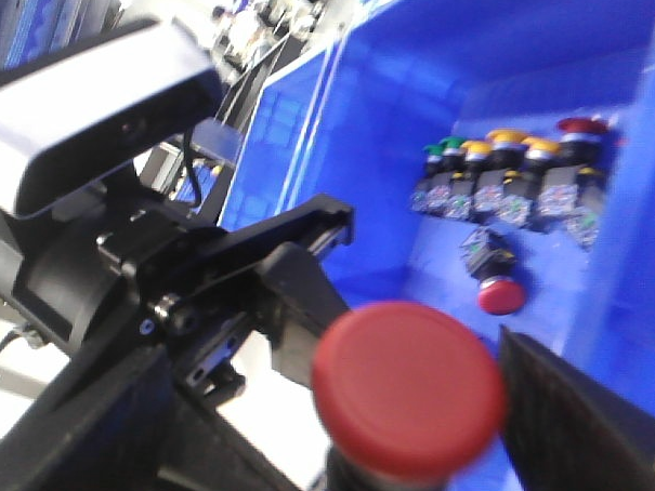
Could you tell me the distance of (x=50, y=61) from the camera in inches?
5.46

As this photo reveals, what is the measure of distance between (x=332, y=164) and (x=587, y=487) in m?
0.516

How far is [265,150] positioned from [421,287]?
0.460m

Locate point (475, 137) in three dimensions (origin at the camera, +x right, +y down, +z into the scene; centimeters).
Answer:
(15.8, -11.5, 56.9)

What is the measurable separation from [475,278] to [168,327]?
14.37 inches

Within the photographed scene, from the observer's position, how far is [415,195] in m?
0.600

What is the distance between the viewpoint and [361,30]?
0.533 metres

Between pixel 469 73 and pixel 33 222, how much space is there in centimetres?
49.7

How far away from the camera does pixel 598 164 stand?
40.3 centimetres

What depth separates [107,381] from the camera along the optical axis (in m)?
0.096

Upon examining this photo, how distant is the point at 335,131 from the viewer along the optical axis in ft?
1.887

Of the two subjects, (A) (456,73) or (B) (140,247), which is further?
(A) (456,73)

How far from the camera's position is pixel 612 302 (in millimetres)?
188

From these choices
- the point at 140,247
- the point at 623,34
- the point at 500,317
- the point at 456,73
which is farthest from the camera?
the point at 456,73

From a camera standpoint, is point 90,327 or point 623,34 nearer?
point 90,327

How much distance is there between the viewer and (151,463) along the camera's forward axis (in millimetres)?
104

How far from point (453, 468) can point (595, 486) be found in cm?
2.5

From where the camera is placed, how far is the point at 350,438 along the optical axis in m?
0.100

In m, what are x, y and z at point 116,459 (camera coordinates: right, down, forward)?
(-0.035, 0.036, 0.090)

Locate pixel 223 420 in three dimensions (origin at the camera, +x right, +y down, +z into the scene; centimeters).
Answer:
(-2.9, 4.8, 14.8)

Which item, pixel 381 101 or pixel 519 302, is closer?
pixel 519 302

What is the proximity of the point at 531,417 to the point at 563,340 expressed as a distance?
11.0 centimetres

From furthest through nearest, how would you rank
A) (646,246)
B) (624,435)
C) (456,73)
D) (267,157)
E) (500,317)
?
(267,157), (456,73), (500,317), (646,246), (624,435)
